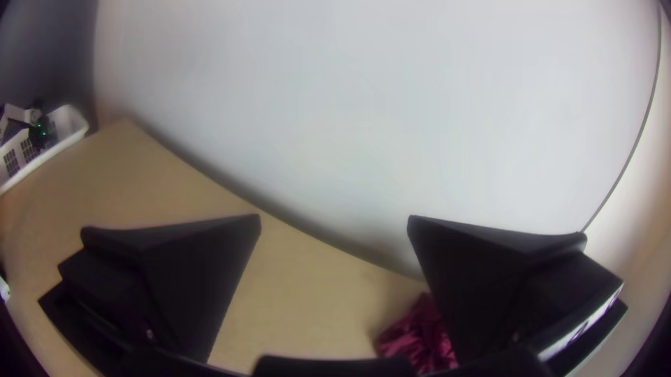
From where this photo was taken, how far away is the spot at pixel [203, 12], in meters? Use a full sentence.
The range from the camera to the spot at pixel [203, 12] is 0.470 meters.
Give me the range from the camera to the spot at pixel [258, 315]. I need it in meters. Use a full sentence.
The spot at pixel [258, 315] is at a depth of 0.325 meters.
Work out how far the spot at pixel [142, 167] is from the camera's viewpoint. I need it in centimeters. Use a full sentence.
The spot at pixel [142, 167] lies at roughly 47.4 centimeters from the camera.
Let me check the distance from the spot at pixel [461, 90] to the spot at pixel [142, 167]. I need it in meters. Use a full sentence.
A string stretched from the spot at pixel [461, 90] to the spot at pixel [142, 167] would measure 0.759 meters.
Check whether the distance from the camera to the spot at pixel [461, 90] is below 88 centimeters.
yes
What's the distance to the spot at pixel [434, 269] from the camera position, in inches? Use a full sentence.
Looking through the camera, the spot at pixel [434, 269] is about 3.2 inches away.
